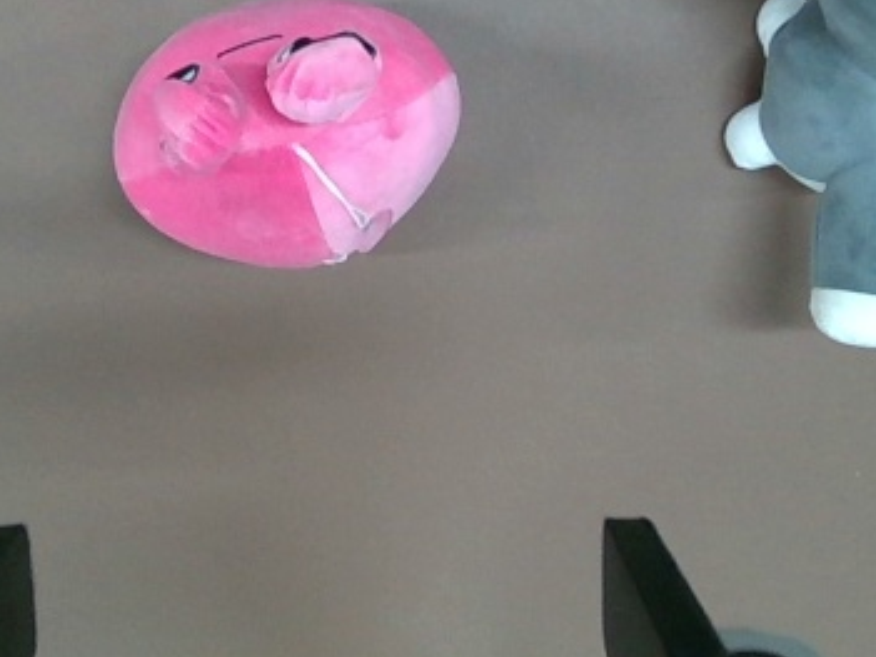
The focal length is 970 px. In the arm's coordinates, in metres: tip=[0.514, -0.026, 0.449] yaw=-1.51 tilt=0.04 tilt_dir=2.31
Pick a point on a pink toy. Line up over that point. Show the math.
Pink toy: pixel (290, 121)
Spot straight below the gripper: (377, 208)
Offset right in the image ~ -0.038 m
Offset up in the image ~ 0.048 m
Image right, in the arm's axes = (cos(yaw), sin(yaw)) = (cos(-1.51), sin(-1.51)) = (0.061, -0.998)
Image up, in the arm's axes = (-sin(yaw), cos(yaw)) = (0.998, 0.061)
Move = offset right * image right + offset up * image up = -0.038 * (0.061, -0.998) + 0.048 * (0.998, 0.061) = (0.046, 0.041) m
Goal = tip + move = (0.514, -0.026) + (0.046, 0.041) = (0.560, 0.015) m
Length of the move = sqrt(0.046**2 + 0.041**2) = 0.062 m
Lined up before the move (within 0.02 m)? 0.062 >= 0.02, so no
